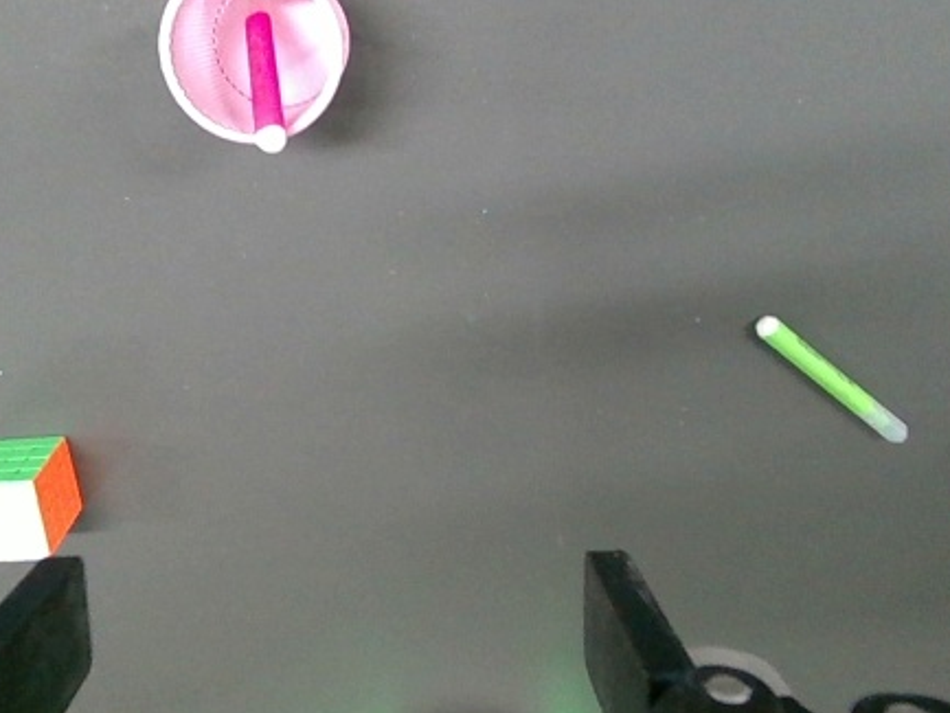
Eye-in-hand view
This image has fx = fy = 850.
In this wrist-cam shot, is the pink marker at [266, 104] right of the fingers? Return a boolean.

False

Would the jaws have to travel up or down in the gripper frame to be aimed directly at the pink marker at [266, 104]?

Up

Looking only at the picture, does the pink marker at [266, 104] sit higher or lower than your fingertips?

Higher

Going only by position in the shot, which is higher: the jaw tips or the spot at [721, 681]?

The jaw tips

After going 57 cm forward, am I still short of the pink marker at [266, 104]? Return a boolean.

False

